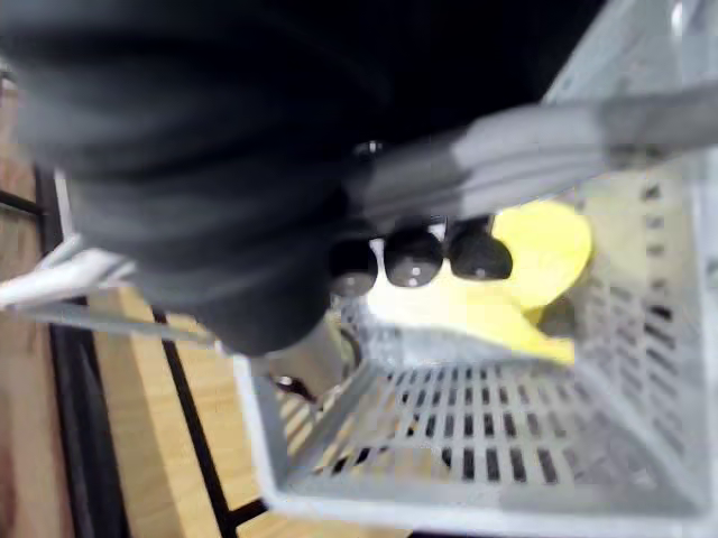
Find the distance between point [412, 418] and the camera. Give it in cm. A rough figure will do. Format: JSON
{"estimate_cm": 27}
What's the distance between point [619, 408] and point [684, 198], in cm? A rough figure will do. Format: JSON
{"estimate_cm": 15}
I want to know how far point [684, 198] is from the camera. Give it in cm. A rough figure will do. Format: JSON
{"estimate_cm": 14}
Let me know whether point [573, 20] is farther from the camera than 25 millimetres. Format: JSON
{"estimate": true}
